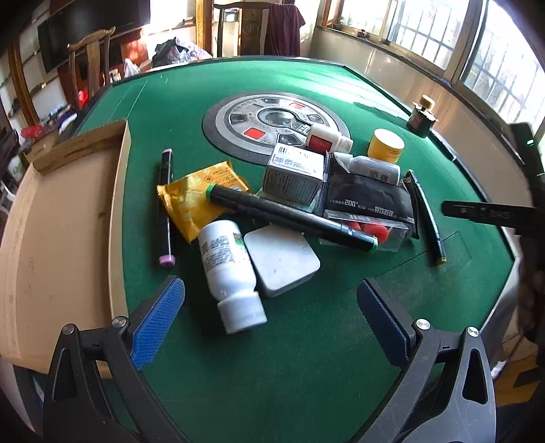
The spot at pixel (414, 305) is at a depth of 164 mm.
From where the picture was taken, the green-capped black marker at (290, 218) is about 166 mm away.
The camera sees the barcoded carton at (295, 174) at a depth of 170 mm.
